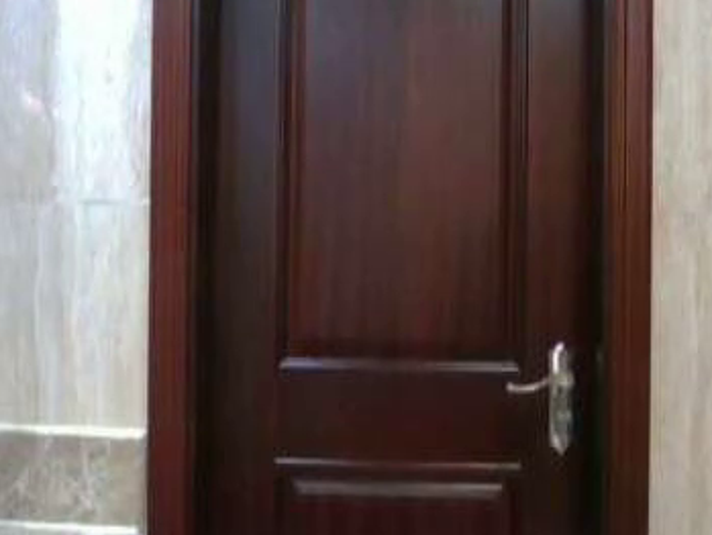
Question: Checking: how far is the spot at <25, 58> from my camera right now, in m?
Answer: 1.164 m

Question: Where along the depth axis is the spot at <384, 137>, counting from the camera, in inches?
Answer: 47.7 in

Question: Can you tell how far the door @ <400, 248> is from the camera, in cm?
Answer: 119.1 cm

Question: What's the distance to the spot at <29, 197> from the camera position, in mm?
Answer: 1139 mm

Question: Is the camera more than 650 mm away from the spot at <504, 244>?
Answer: yes

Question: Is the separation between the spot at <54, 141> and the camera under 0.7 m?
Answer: no

